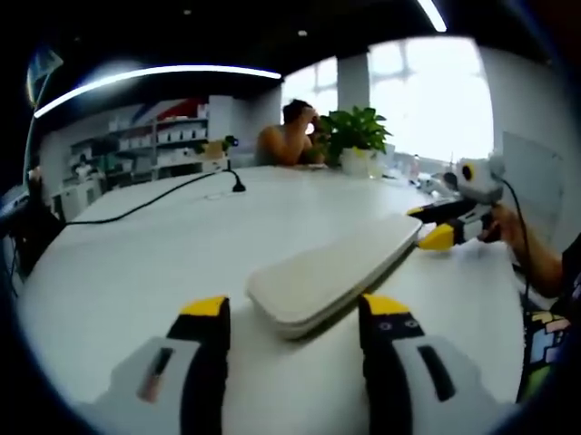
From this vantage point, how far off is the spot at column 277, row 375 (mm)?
Roughly 76 mm.

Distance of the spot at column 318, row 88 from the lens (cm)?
Approximately 297.8 cm.

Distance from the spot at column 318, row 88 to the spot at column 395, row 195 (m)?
About 3.385 m.

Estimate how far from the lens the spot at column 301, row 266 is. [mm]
It's about 136 mm away.

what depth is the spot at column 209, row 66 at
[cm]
About 239.7 cm.

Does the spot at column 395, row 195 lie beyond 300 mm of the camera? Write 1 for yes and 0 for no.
1

